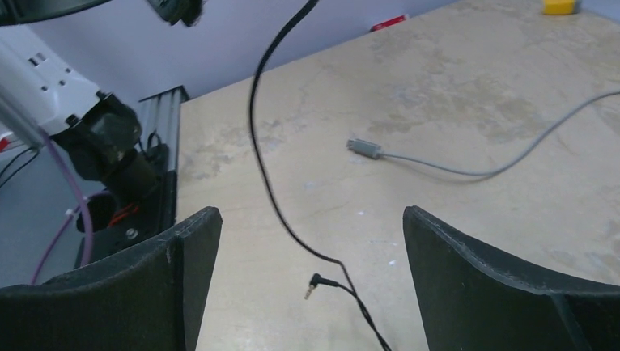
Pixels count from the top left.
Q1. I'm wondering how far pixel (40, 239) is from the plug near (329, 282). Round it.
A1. It's about 43 cm.

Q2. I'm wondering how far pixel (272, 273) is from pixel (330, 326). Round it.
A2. It's about 9 cm.

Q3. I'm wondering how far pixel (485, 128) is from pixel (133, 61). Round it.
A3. It's about 63 cm.

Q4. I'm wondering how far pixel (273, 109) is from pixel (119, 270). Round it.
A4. It's about 53 cm.

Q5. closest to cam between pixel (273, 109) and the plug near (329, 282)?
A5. The plug near (329, 282), it seems.

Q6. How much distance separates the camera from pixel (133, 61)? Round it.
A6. 68 cm.

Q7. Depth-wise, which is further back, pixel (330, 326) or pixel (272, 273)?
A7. Pixel (272, 273), I'd say.

